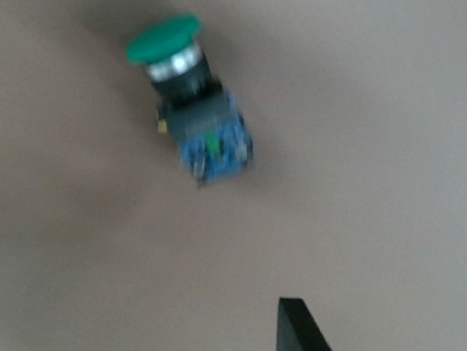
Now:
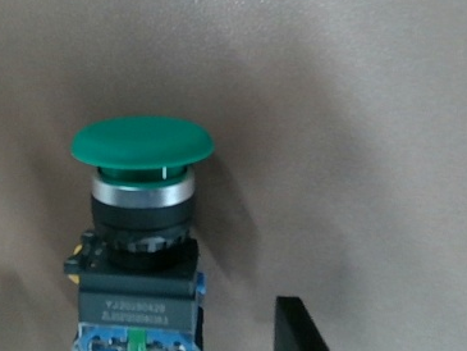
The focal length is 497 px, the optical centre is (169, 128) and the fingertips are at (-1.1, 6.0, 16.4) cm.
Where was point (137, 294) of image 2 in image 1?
[198, 115]
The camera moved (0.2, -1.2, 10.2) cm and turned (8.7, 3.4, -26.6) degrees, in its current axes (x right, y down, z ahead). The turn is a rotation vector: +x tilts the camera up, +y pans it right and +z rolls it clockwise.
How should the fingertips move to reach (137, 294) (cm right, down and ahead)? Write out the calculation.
Same point in image 1: (198, 115)
Lens distortion: small
Corrected for the turn = (198, 115) rotated by (-8.7, -3.4, 26.6) degrees = (155, 196)
Shift in y = 196 - 294 = -98 px
Pixels from centre = 196 - 128 = 68 px
Depth = (focal length × move down - pixels from centre × move ahead) / shift = (497 × (-1.2) - 68 × 10.2) / (-98) = (-596.4 - 693.6) / (-98) = -1290 / (-98) = 13.2 cm
Right of the camera = (x - centre x) × depth / focal length = (137 - 169) × 13.2 / 497 = -0.8 cm
Down from the camera = (y - centre y) × depth / focal length = (294 - 128) × 13.2 / 497 = 4.4 cm
Offset = (right, down, depth) - fingertips = (-0.8, 4.4, 13.2) - (-1.1, 6.0, 16.4) = (0.3, -1.6, -3.2) cm
Is that point where the fingertips would close? no
